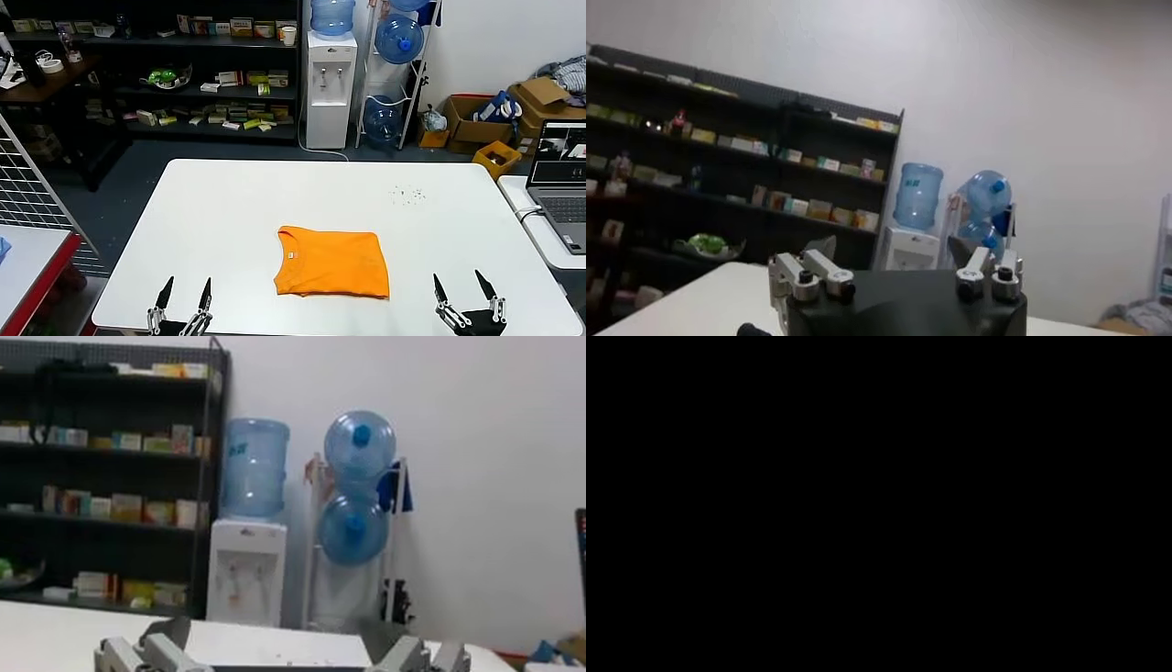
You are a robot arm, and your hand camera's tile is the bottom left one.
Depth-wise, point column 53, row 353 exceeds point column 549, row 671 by 1.40 meters.
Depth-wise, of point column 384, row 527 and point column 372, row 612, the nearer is point column 384, row 527.
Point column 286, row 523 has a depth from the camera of 2.07 meters.
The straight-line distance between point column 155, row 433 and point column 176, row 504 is 0.34 meters.
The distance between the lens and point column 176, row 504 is 1.96 meters.
